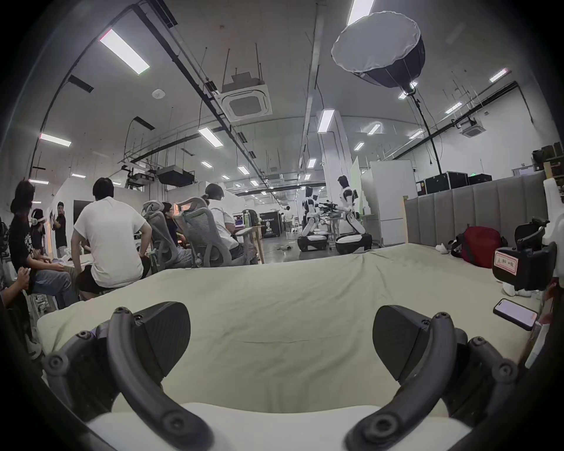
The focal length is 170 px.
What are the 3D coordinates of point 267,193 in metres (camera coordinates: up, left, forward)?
(1.618, 0.757, 8.145)

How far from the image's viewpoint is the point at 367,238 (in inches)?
113.33

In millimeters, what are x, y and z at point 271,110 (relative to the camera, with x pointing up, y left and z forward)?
(2552, 248, 3129)

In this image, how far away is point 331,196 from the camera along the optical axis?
6.045 meters

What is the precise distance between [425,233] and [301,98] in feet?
18.940

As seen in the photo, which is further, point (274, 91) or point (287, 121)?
point (287, 121)

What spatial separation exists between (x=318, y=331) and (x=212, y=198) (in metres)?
1.665

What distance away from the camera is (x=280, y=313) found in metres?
0.460

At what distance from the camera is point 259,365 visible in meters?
0.248

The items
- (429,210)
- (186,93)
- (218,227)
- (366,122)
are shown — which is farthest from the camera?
(366,122)

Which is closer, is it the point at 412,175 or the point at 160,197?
the point at 412,175

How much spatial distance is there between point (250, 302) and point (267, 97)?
3529mm

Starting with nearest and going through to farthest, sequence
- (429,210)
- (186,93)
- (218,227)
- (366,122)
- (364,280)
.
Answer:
(364,280) < (429,210) < (218,227) < (186,93) < (366,122)

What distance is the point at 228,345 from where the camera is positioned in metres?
0.312

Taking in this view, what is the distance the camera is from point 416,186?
2.700 metres

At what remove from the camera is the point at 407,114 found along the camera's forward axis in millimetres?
4914

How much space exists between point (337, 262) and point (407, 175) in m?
3.152

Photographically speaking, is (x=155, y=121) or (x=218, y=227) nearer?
(x=218, y=227)

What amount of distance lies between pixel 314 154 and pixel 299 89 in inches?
130.20

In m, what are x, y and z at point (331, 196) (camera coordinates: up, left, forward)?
(1.097, -1.828, 6.059)

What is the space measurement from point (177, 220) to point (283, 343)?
1.345 metres

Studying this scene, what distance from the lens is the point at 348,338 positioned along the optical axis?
297 millimetres

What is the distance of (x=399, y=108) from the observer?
4617 millimetres
